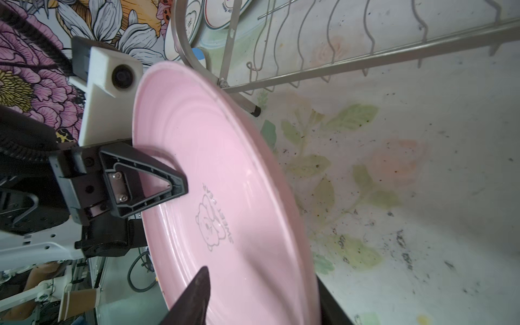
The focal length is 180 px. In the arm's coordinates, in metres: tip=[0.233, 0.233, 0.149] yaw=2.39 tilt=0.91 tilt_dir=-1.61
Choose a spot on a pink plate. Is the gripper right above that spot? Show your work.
Pink plate: at (231, 227)
Where the gripper would land: (338, 238)
Gap right in the image ≈ -0.028 m
Gap up in the image ≈ 0.019 m
Image right, in the arm's axes = (cos(yaw), sin(yaw)) = (cos(2.39), sin(2.39)) = (-0.731, 0.683)
Image up, in the arm's axes = (-sin(yaw), cos(yaw)) = (-0.683, -0.731)
Move = gap right * image right + gap up * image up = -0.028 * (-0.731, 0.683) + 0.019 * (-0.683, -0.731) = (0.007, -0.033) m
Target = tip + move = (0.233, 0.233) + (0.007, -0.033) = (0.240, 0.200) m
Distance to move = sqrt(0.007^2 + (-0.033)^2) = 0.034 m
Lined up (within 0.02 m)? 0.034 >= 0.02, so no
